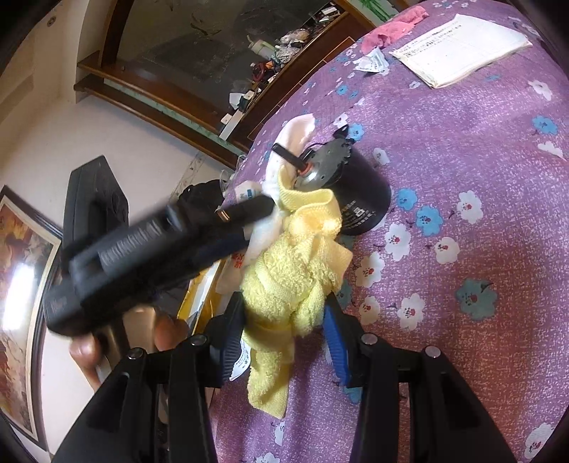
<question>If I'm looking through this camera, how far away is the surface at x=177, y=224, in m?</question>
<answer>0.090</answer>
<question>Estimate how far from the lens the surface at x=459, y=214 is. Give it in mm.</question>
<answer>97</answer>
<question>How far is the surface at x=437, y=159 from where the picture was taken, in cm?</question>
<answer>12.0</answer>
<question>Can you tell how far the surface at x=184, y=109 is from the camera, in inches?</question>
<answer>50.7</answer>
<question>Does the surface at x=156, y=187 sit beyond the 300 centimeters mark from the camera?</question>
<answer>no</answer>
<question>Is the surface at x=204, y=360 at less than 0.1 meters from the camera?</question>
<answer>yes</answer>
